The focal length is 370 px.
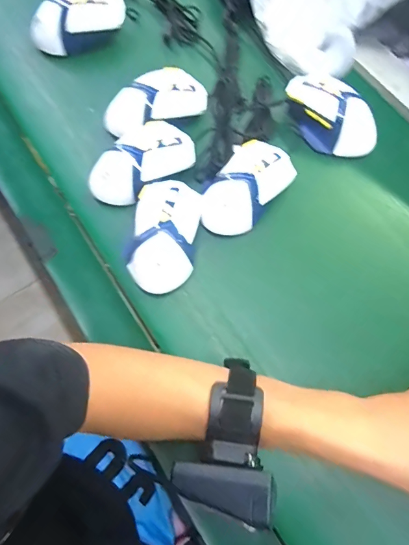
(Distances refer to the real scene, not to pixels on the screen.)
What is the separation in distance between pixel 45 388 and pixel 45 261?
204 millimetres

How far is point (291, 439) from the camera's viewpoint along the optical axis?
0.243 meters

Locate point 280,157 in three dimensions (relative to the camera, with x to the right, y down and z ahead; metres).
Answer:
(0.086, -0.130, 0.419)

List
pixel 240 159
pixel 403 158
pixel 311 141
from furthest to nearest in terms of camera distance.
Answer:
pixel 403 158 > pixel 311 141 > pixel 240 159

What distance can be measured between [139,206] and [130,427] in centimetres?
21.4

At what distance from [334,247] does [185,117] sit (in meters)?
0.233

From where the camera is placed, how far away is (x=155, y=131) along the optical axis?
1.386 ft

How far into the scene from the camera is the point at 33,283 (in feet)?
3.951

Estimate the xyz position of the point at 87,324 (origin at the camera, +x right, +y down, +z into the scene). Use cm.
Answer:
(-11.6, 5.1, 36.8)

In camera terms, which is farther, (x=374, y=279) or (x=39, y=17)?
(x=39, y=17)

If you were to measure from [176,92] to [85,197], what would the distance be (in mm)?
166

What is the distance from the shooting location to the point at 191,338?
0.365 meters

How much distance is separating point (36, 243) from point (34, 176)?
9.5 centimetres

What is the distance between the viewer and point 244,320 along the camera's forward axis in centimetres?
38.5

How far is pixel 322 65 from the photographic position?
0.472m

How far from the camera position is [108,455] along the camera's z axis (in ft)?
1.601

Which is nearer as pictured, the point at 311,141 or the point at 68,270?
the point at 68,270

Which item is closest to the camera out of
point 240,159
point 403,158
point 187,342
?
point 187,342

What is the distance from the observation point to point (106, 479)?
18.62 inches

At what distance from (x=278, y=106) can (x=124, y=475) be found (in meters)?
0.509

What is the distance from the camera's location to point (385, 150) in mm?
496

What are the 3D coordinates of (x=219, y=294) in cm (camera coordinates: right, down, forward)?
(1.6, 2.4, 39.3)
